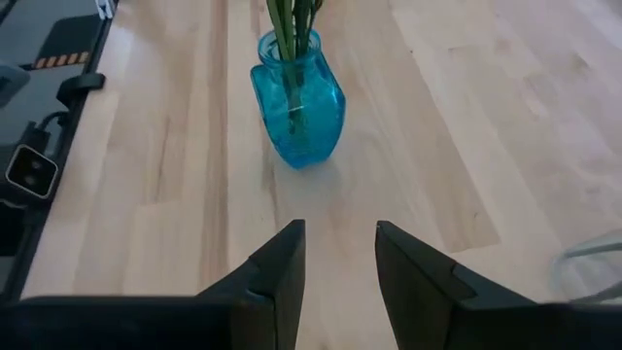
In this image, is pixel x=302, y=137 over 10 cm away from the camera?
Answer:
yep
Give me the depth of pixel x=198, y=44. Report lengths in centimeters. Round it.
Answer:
44 cm from the camera.
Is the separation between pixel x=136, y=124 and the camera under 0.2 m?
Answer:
nope
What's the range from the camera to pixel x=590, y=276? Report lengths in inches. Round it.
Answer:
Depth: 10 in.
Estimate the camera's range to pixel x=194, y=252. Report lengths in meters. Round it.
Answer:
0.28 m or so.
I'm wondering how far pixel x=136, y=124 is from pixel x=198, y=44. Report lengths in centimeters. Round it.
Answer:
~15 cm
